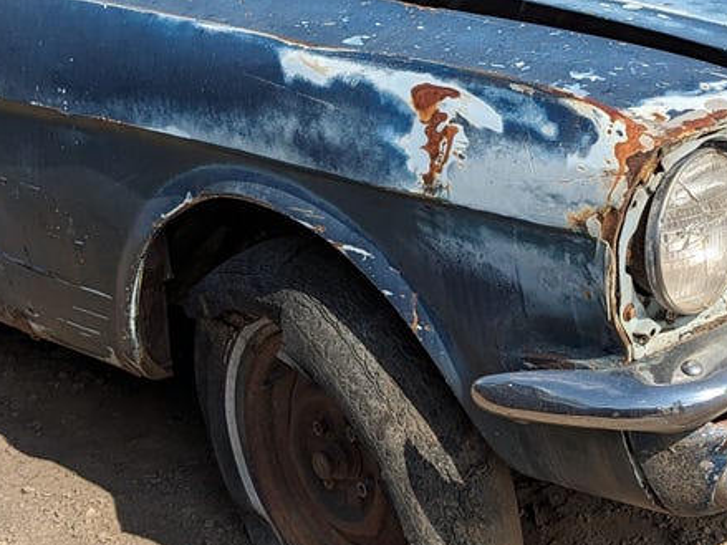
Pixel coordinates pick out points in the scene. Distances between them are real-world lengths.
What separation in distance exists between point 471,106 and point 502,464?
64cm

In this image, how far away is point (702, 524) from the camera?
2.90 m

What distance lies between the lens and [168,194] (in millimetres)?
2601

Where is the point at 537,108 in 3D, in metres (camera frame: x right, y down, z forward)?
(0.23, -0.22, 2.03)

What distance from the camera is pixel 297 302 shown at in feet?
8.18

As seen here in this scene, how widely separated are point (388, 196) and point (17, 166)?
37.1 inches

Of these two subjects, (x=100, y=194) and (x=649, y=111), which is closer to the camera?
(x=649, y=111)

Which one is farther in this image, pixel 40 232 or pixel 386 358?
pixel 40 232

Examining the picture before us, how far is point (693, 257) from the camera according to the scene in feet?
6.71

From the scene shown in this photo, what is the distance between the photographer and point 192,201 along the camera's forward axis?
8.37 feet

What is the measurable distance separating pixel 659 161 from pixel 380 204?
0.46m

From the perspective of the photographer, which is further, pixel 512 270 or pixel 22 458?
pixel 22 458

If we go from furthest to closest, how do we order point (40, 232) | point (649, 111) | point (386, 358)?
point (40, 232) > point (386, 358) > point (649, 111)

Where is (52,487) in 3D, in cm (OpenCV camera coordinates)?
(-65, 45, 328)

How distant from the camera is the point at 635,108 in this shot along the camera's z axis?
6.48ft

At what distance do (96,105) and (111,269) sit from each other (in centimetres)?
32

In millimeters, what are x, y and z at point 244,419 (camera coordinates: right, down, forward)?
(-217, 267, 2828)

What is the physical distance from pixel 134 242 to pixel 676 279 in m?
1.06

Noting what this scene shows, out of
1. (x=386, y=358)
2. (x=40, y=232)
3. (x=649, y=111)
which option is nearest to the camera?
(x=649, y=111)

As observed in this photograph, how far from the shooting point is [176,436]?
3.44 m

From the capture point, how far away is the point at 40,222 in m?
2.89

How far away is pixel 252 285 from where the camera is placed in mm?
2582

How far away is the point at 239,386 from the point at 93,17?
0.71 m
